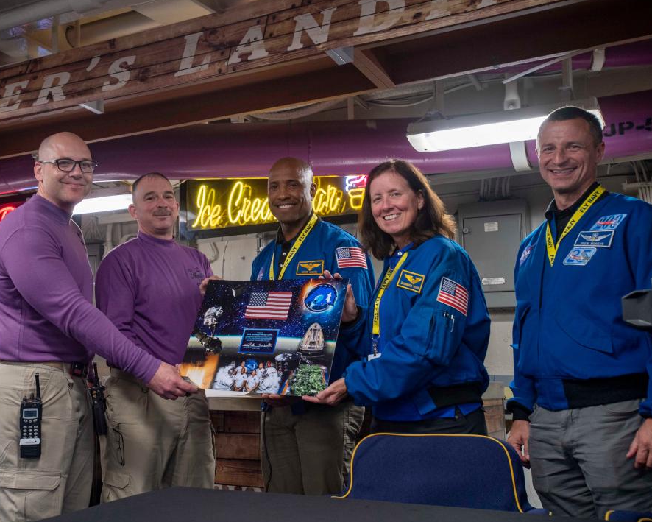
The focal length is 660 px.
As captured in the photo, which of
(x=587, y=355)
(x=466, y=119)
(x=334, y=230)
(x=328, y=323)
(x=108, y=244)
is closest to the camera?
(x=587, y=355)

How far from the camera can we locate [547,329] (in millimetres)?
2149

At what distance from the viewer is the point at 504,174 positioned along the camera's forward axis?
5.57 m

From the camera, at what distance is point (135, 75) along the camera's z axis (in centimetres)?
314

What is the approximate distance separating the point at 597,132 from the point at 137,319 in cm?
199

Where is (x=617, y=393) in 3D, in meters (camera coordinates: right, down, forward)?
(0.89, 0.40, 1.99)

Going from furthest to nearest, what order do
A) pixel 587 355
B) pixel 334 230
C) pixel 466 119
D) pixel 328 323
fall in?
pixel 466 119 → pixel 334 230 → pixel 328 323 → pixel 587 355

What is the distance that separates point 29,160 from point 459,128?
341cm

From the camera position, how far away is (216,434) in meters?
4.60

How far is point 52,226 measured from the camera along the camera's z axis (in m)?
2.72

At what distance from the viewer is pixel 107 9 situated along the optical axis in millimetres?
3898

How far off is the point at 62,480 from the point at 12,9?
304 centimetres

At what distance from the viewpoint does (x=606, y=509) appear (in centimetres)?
196

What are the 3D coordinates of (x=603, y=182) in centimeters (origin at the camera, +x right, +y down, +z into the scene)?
(257, -72, 608)

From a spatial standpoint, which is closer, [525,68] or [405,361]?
[405,361]

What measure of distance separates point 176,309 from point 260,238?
4.54m

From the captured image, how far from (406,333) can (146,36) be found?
6.61 feet

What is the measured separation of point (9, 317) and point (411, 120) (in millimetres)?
3378

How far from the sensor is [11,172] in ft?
17.9

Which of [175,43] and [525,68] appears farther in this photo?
[525,68]

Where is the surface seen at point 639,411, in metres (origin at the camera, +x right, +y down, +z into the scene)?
(0.91, 0.43, 1.89)

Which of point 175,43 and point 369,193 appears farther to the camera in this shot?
point 175,43

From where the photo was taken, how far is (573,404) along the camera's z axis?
206 cm
